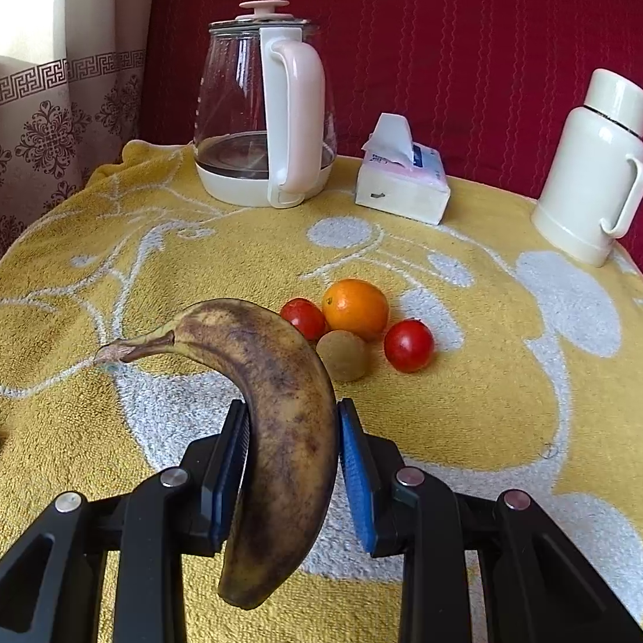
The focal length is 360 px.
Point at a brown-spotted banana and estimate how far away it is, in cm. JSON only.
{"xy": [276, 429], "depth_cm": 10.2}
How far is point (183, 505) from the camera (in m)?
0.072
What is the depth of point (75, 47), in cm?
44.6
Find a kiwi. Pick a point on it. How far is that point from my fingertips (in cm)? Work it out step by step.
Where the fingertips would meet: at (291, 410), depth ≈ 13.1 cm
Kiwi: at (341, 355), depth ≈ 18.2 cm
Ahead = object depth - fingertip depth = 18.2 - 13.1 = 5.1 cm
Right of the fingertips ≈ 2.6 cm
Down from the fingertips ≈ -1.5 cm
Total distance = √(ahead² + right² + down²) = √(5.1² + 2.6² + (-1.5)²) = 5.9 cm
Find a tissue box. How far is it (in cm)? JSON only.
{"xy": [403, 177], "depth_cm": 31.5}
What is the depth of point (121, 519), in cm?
6.8
